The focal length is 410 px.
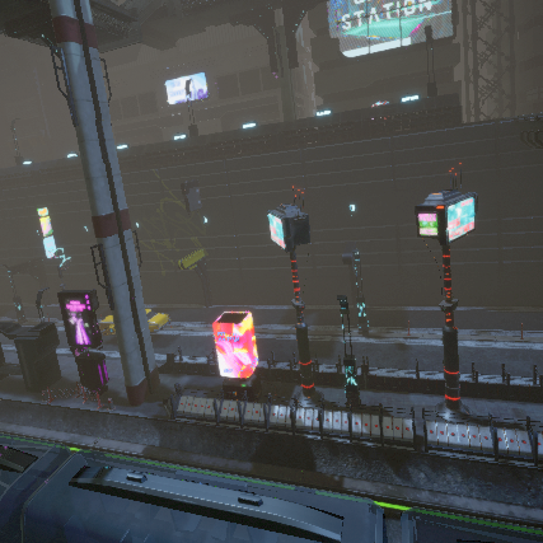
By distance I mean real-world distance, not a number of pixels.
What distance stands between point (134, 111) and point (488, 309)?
140 ft

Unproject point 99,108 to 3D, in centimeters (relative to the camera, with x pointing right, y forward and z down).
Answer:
(-827, 1810, -784)

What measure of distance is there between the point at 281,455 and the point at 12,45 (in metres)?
55.6

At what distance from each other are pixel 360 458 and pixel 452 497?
133 inches

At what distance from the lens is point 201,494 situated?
29.8ft

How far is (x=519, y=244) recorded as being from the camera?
27.3m

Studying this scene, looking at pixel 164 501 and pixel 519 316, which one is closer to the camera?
pixel 164 501

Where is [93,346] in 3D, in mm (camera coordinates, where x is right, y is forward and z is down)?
(-9875, 22112, 4047)

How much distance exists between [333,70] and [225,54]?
13497 millimetres

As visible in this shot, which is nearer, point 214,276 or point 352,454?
point 352,454

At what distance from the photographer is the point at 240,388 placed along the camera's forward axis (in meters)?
20.4

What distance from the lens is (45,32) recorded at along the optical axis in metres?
17.2

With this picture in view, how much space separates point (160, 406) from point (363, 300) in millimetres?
13285

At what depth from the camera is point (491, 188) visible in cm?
2679

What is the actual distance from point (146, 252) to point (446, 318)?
82.7 ft

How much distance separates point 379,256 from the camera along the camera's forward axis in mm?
29794

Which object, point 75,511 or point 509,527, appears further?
point 509,527

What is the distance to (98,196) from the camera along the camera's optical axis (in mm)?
18406

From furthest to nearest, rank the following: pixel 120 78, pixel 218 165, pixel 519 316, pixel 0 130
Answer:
pixel 0 130 → pixel 120 78 → pixel 218 165 → pixel 519 316

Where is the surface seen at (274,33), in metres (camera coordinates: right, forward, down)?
(0.15, 29.47, -18.25)

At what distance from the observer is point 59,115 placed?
4985cm

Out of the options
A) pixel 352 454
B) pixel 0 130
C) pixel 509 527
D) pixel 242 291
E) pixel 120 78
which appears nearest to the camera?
pixel 509 527

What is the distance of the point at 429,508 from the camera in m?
15.4
